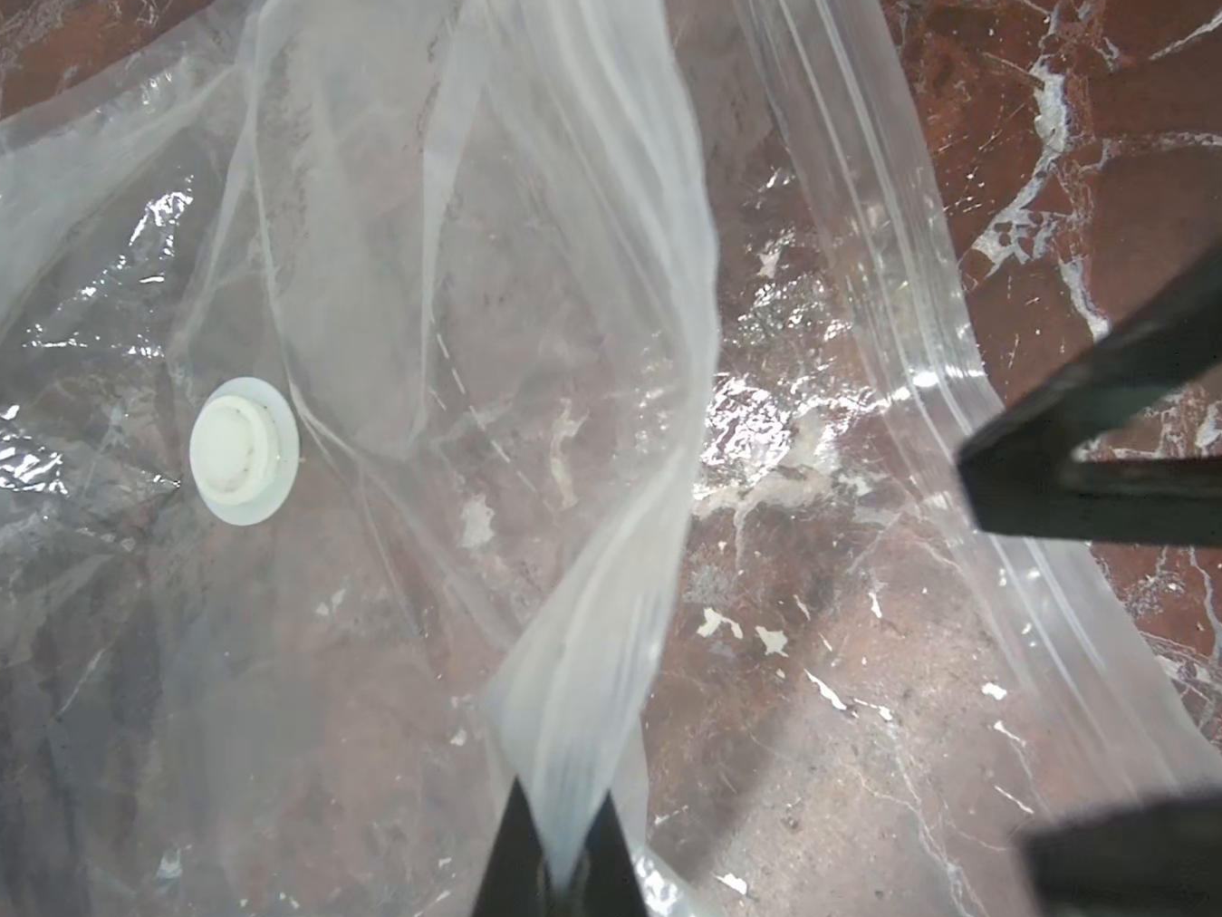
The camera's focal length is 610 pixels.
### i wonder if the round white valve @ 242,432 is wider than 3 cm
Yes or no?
yes

